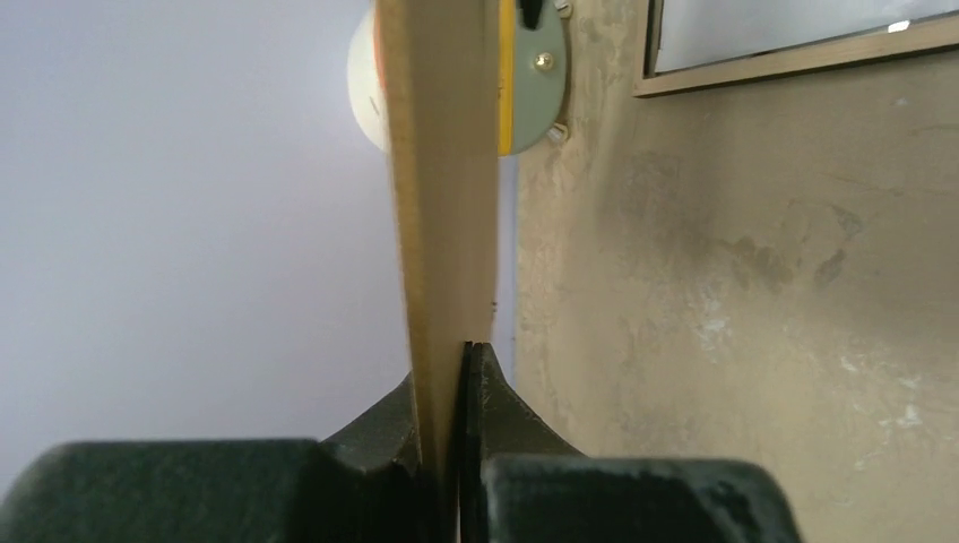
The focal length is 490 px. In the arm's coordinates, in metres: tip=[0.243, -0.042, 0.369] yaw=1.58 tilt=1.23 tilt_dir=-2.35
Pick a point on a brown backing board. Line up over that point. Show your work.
Brown backing board: pixel (930, 36)
Where the gripper would land: right of the image
Gap right in the image ≈ -0.025 m
Gap up in the image ≈ 0.162 m
Image right, in the arm's axes = (cos(yaw), sin(yaw)) = (cos(1.58), sin(1.58)) = (-0.009, 1.000)
Image up, in the arm's axes = (-sin(yaw), cos(yaw)) = (-1.000, -0.009)
Move = gap right * image right + gap up * image up = -0.025 * (-0.009, 1.000) + 0.162 * (-1.000, -0.009) = (-0.162, -0.026) m
Target = tip + move = (0.243, -0.042) + (-0.162, -0.026) = (0.081, -0.068) m
Length of the move = sqrt((-0.162)^2 + (-0.026)^2) = 0.164 m
Lined up to begin with (within 0.02 m)? 0.164 >= 0.02, so no
